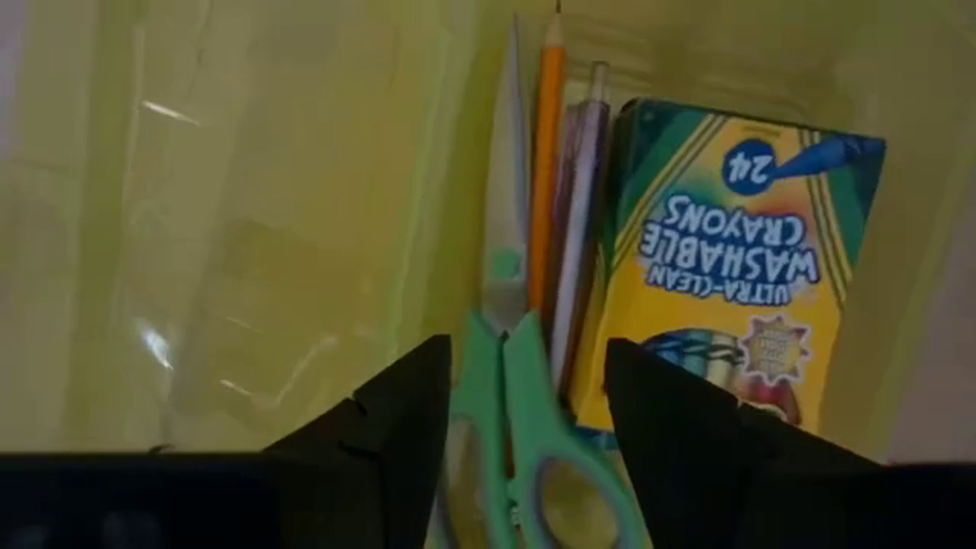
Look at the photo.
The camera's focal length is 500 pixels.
Using the usual image convention with the origin at the top-left corner, which has a greater row index: the orange pencil at column 546, row 168 or the green-handled scissors at column 511, row 414?
the green-handled scissors
Compared with the green-handled scissors at column 511, row 414, does the orange pencil at column 546, row 168 have more room between it and the photo's top edge?
no
